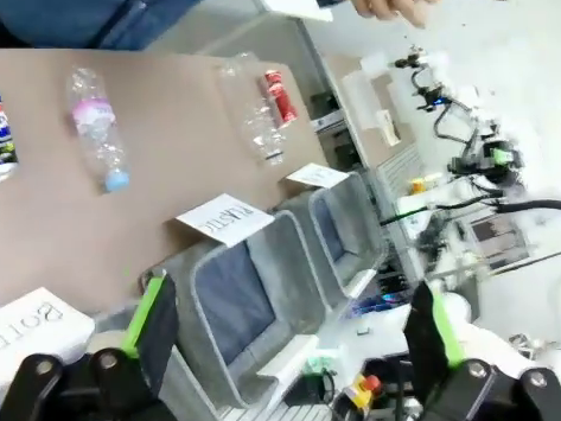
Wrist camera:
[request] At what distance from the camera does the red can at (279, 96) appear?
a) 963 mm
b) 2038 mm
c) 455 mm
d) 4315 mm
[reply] a) 963 mm
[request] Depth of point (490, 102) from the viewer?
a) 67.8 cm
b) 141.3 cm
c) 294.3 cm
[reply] c) 294.3 cm
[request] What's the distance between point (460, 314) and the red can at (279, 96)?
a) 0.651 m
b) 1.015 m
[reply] a) 0.651 m
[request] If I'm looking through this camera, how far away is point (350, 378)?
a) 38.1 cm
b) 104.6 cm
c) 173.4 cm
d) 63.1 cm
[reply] b) 104.6 cm
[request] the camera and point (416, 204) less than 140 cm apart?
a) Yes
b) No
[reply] b) No
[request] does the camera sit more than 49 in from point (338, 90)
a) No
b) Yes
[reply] b) Yes
